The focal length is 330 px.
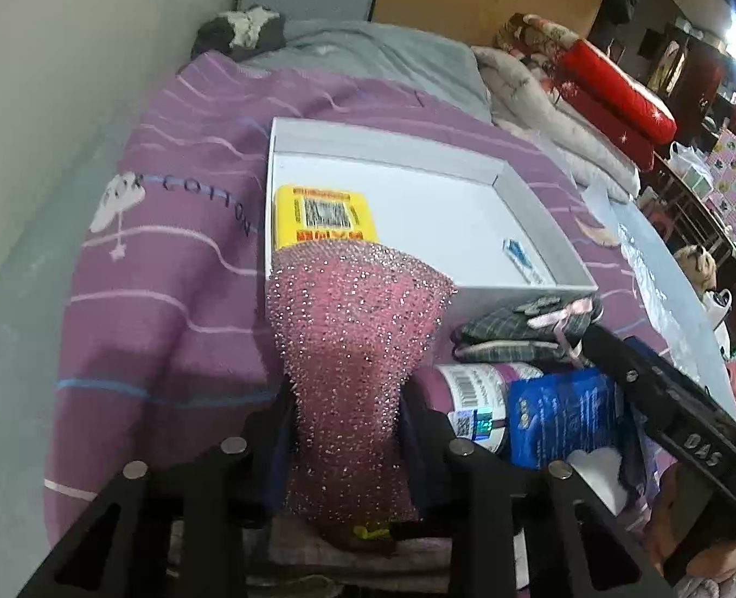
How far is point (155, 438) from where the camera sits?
4.22 inches

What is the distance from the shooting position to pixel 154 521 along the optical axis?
0.052 meters

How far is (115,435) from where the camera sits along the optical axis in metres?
0.091

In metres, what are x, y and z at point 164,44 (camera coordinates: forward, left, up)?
(0.410, 0.381, 0.498)

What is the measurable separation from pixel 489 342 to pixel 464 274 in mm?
81

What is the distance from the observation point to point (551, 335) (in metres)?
0.168

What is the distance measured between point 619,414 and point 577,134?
0.794 m

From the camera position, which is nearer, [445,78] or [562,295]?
[562,295]

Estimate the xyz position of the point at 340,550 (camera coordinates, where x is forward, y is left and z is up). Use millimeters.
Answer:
(107, 9, -102)

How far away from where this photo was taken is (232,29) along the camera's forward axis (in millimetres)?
552

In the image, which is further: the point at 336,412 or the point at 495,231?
the point at 495,231

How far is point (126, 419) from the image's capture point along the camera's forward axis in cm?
9.7

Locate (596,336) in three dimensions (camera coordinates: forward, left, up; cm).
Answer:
(13.8, -11.5, -1.9)

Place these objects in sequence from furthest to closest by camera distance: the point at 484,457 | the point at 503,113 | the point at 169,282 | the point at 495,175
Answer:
1. the point at 503,113
2. the point at 495,175
3. the point at 169,282
4. the point at 484,457

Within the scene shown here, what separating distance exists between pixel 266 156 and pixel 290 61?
413 millimetres

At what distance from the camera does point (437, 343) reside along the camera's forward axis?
194 mm

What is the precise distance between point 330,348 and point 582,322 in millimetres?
148

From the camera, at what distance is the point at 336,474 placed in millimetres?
99

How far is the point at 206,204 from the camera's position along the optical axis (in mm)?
169

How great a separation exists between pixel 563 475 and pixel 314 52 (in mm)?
746

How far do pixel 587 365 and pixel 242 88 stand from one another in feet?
1.373

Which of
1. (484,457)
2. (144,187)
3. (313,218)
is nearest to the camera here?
(484,457)
